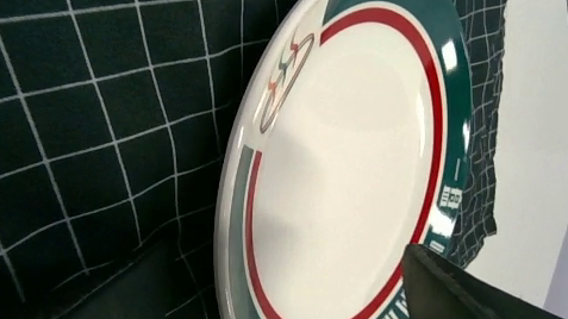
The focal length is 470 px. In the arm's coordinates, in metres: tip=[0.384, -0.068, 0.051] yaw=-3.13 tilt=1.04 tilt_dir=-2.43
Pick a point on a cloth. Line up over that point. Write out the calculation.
Cloth: pixel (99, 33)
Spot straight below the gripper: (246, 238)
Error right in the image ≈ -0.041 m
Error up in the image ≈ 0.065 m
Image right, in the arm's axes = (cos(yaw), sin(yaw)) = (cos(-3.13), sin(-3.13)) = (-1.000, -0.012)
Image up, in the arm's axes = (-sin(yaw), cos(yaw)) = (0.012, -1.000)
Move = error right × image right + error up × image up = -0.041 × (-1.000, -0.012) + 0.065 × (0.012, -1.000) = (0.042, -0.065) m
Goal = tip + move = (0.384, -0.068) + (0.042, -0.065) = (0.426, -0.133) m
Length of the move = √(0.042² + (-0.065)²) = 0.077 m
Lined up already (within 0.02 m)? 0.077 ≥ 0.02, so no
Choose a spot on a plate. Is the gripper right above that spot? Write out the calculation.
Plate: pixel (345, 170)
Spot straight below the gripper: (246, 238)
Error right in the image ≈ 0.069 m
Error up in the image ≈ 0.011 m
Image right, in the arm's axes = (cos(yaw), sin(yaw)) = (cos(-3.13), sin(-3.13)) = (-1.000, -0.012)
Image up, in the arm's axes = (-sin(yaw), cos(yaw)) = (0.012, -1.000)
Move = error right × image right + error up × image up = 0.069 × (-1.000, -0.012) + 0.011 × (0.012, -1.000) = (-0.069, -0.012) m
Goal = tip + move = (0.384, -0.068) + (-0.069, -0.012) = (0.315, -0.080) m
Length of the move = √((-0.069)² + (-0.012)²) = 0.070 m
Lined up (within 0.02 m)? 0.070 ≥ 0.02, so no
